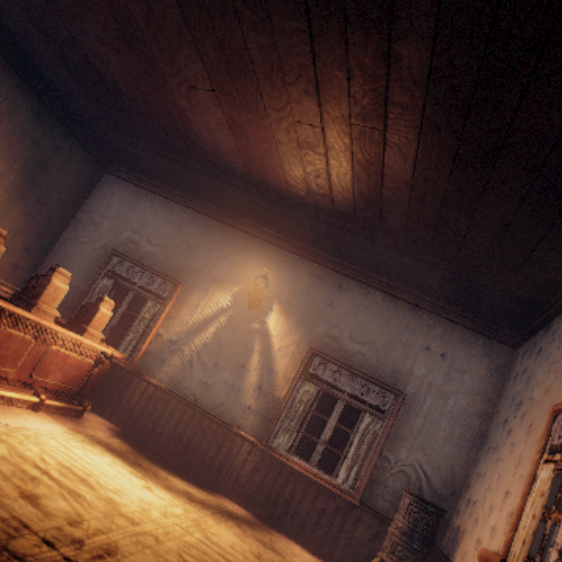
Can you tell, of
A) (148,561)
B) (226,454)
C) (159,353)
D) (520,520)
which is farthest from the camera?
(159,353)

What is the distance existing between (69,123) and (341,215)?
5016 mm

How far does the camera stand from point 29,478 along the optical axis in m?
3.84

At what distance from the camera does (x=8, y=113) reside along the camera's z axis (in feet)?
24.0

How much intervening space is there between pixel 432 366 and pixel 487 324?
1.02 metres

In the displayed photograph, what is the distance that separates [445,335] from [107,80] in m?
5.96

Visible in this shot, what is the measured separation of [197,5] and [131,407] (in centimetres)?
601

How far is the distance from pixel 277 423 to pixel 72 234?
5174 millimetres

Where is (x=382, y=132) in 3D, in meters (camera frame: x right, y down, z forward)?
(0.92, -1.37, 4.55)

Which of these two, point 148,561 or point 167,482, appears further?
point 167,482

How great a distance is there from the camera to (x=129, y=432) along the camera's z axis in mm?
7867

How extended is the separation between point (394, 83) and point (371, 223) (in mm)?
2658

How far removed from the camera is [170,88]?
573cm

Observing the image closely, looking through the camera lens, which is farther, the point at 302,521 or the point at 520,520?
the point at 302,521

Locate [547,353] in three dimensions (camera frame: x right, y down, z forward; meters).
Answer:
(2.86, 0.77, 5.52)

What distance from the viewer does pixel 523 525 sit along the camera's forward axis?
382cm

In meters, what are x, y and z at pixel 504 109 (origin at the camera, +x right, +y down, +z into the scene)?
(1.61, -1.25, 3.59)

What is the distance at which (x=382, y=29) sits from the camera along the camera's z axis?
3.45 m

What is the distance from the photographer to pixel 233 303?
27.4 ft

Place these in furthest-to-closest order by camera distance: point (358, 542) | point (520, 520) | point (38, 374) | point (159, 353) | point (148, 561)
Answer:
point (159, 353) → point (358, 542) → point (38, 374) → point (520, 520) → point (148, 561)

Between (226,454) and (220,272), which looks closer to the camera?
(226,454)

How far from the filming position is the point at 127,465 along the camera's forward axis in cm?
587

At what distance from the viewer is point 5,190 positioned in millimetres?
7828
